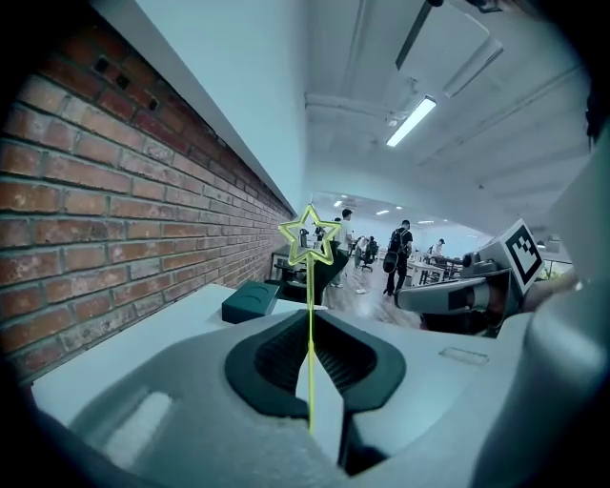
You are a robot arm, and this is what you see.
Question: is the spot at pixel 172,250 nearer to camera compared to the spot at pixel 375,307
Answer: yes

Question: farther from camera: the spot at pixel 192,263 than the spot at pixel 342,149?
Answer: no

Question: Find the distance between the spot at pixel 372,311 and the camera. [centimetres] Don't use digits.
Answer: two hundred eight centimetres

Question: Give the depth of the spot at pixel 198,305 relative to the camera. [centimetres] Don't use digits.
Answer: forty-five centimetres

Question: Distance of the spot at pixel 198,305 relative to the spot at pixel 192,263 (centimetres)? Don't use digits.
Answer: eighteen centimetres

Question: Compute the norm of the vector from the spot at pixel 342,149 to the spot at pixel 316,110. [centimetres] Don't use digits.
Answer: one hundred fifty-one centimetres

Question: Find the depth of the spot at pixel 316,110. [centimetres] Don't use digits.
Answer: one hundred fifty-seven centimetres

